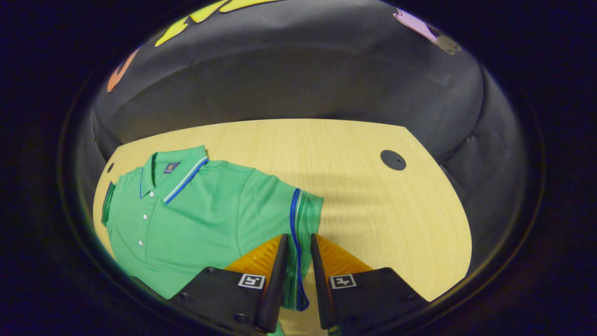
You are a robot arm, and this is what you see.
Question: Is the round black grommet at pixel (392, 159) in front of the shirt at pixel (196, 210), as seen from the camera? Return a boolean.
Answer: false

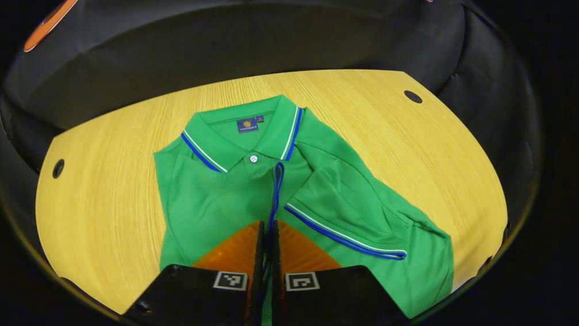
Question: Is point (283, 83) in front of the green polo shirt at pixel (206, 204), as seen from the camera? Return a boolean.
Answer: false

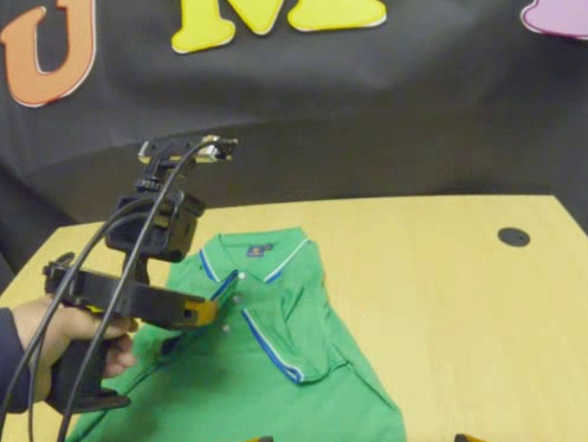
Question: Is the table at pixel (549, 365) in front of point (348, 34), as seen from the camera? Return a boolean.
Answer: true

